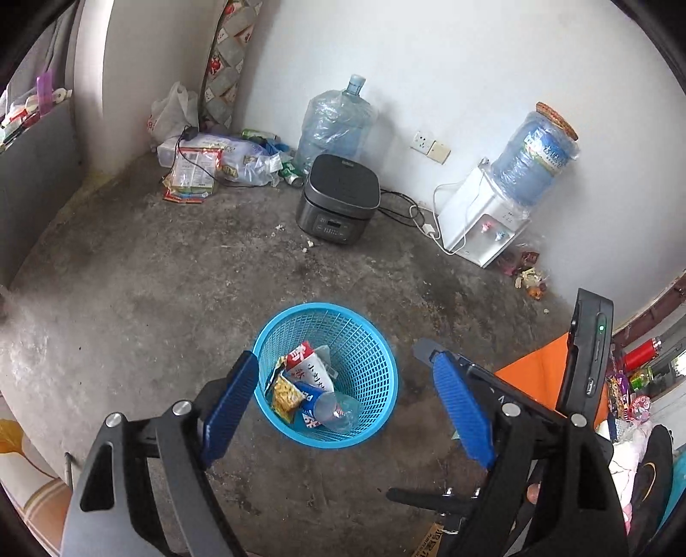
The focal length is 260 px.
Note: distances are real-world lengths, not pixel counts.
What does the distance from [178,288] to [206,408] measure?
668mm

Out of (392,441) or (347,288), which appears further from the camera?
(347,288)

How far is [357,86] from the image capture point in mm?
776

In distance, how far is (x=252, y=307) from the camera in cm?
66.9

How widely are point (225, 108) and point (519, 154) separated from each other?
4.236ft

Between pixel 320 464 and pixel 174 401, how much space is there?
36.1 cm

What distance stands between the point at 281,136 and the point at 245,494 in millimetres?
1397

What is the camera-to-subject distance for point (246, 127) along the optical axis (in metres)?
1.100

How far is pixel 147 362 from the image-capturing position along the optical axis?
48.2cm

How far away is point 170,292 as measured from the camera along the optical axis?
597mm

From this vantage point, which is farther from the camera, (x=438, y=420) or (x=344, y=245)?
(x=344, y=245)

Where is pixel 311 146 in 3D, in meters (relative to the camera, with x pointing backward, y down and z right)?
(-0.919, -0.555, -0.121)

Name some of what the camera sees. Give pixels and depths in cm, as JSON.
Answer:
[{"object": "basket", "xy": [373, 351], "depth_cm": 51.0}, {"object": "rice cooker", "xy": [339, 197], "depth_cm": 73.6}]

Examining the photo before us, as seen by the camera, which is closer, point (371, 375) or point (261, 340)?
point (261, 340)

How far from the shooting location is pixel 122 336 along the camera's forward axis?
1.581 ft

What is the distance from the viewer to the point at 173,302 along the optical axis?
1.929 ft

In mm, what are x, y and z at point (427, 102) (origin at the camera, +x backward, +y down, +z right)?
(-881, -795, 360)

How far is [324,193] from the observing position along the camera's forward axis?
72.6 centimetres
